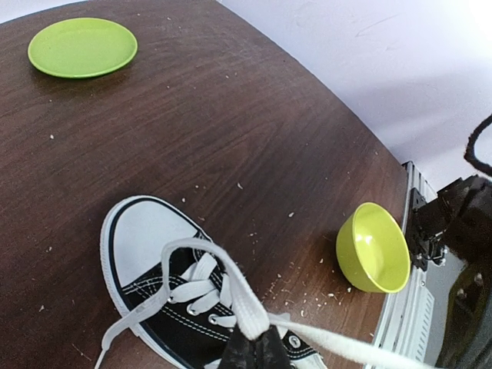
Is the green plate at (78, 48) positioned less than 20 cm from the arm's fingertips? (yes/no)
No

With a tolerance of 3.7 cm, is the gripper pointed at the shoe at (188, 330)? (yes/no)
No

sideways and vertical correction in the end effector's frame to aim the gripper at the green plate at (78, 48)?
Left 23.7 cm and up 15.7 cm

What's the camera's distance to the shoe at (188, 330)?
15.7 cm

